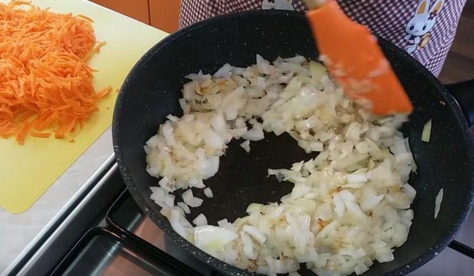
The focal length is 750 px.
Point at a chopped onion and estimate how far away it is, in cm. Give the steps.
Position in the image: (213, 237)
Edge pixels: (194, 237), (237, 237)
Span in the image = 237 − 194 = 43 px
Actual span ≈ 3.4 cm
Depth = focal length × actual span / span in the image = 750 × 3.4 / 43 = 59.3 cm
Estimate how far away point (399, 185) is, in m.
0.633
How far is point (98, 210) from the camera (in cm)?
61.3
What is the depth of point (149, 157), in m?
0.639
